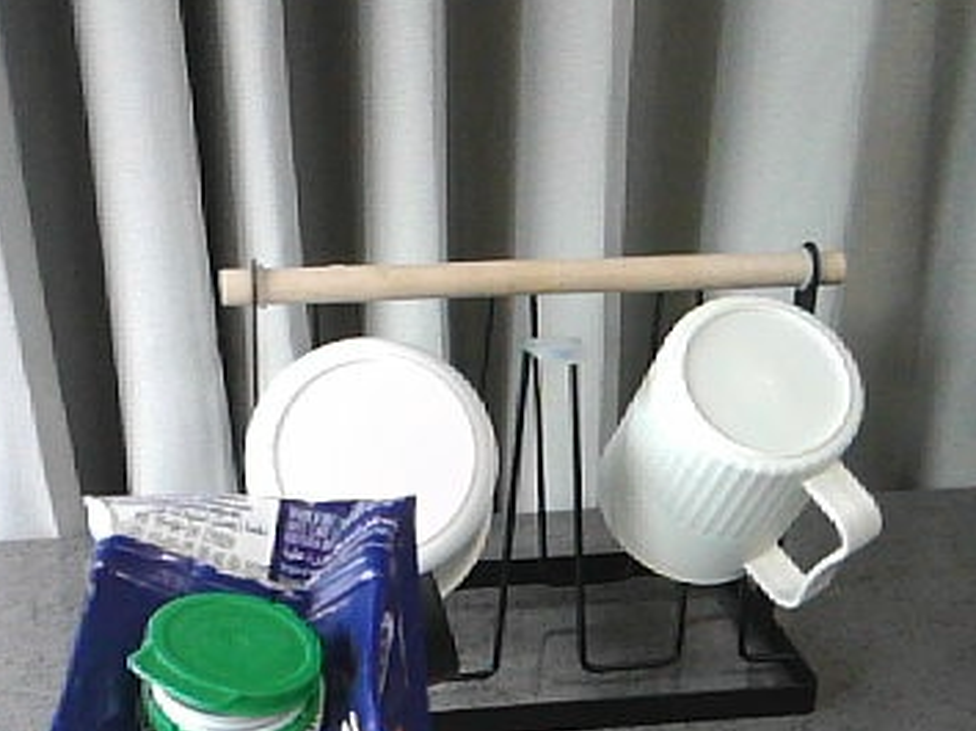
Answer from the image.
**How wide should I open the fingers to get around the cup seen at (x=734, y=428)?**
100 mm.

**How far off is the cup seen at (x=734, y=428) from whoever took this picture?**
483 mm.

